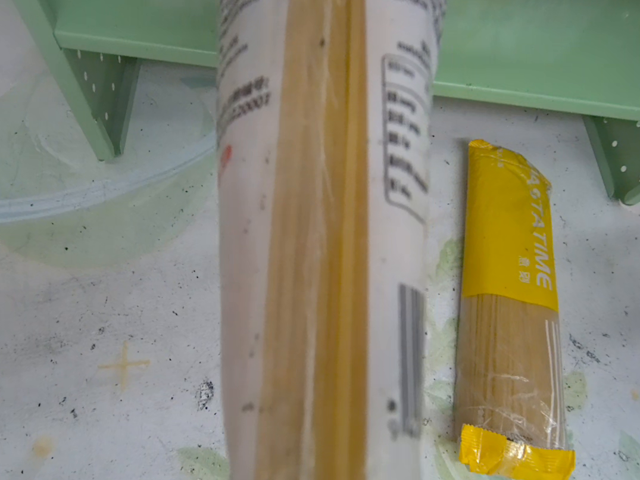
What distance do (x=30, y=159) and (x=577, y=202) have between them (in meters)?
0.508

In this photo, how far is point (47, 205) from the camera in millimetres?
317

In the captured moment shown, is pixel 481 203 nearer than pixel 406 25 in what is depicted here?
No

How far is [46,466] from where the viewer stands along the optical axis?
250 mm

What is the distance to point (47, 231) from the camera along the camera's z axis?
309mm

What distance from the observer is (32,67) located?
1.194 ft

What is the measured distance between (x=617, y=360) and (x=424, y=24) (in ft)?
1.260

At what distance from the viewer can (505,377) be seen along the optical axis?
290mm

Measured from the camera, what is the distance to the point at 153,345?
11.39 inches

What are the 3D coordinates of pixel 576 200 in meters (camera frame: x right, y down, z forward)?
(0.265, -0.037, 0.416)

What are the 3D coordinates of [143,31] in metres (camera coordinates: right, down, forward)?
(-0.102, -0.113, 0.238)

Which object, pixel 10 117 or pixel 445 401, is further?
pixel 10 117

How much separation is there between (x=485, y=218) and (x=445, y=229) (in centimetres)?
3.7

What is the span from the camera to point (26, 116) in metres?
0.344

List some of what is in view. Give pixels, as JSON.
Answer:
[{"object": "red-ended pasta bag", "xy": [320, 221]}]

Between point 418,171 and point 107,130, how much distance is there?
0.312 m

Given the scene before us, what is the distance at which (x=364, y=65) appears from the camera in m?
0.079
